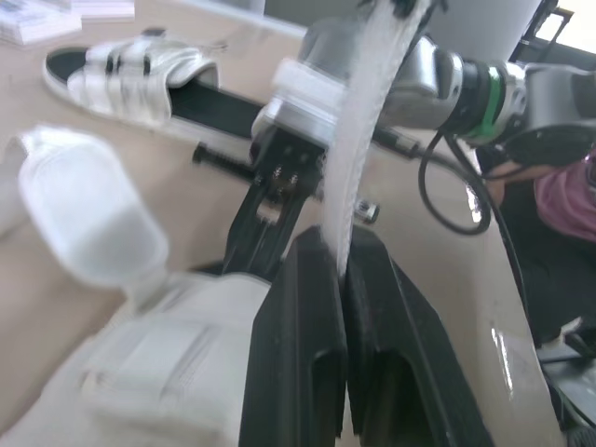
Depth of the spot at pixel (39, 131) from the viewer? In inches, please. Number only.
6.9
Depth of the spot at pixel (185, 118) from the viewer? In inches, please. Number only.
13.5
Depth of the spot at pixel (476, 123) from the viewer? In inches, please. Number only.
12.4
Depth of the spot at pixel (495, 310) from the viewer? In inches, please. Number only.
11.1
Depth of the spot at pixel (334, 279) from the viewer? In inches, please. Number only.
2.6
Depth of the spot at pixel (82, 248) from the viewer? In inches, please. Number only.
6.5
